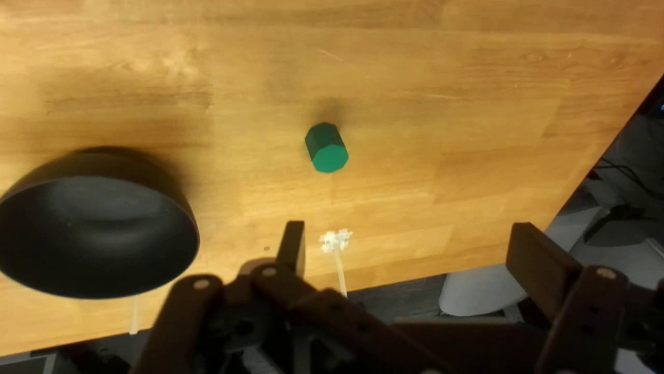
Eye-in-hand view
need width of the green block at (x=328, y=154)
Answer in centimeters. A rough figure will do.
4
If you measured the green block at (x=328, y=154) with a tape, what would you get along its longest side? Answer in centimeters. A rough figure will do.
5
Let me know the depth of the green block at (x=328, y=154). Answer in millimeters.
382
